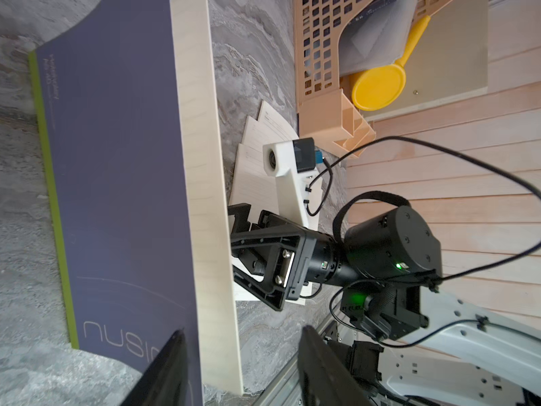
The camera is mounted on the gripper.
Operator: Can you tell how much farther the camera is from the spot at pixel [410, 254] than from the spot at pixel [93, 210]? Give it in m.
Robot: ~0.080 m
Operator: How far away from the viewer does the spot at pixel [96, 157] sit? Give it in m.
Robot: ~0.122 m
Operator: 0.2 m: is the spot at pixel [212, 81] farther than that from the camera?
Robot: no
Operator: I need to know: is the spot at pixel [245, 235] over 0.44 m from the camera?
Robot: no
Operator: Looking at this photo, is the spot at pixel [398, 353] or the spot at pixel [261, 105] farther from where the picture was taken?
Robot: the spot at pixel [398, 353]
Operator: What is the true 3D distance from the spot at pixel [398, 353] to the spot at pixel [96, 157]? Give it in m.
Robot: ~0.571 m
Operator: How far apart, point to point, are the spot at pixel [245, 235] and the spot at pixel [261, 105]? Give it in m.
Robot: ~0.275 m
